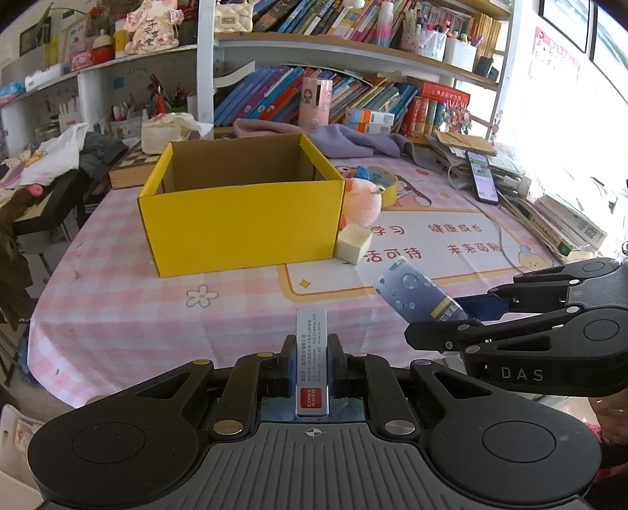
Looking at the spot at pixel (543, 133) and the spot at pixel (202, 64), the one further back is the spot at pixel (543, 133).
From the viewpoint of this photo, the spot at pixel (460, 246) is 47 cm away.
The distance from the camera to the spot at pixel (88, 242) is 38 cm.
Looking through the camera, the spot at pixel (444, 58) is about 64 cm away.
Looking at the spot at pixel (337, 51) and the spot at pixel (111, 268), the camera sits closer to the spot at pixel (111, 268).
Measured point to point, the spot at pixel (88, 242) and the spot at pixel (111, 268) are 10 cm apart.
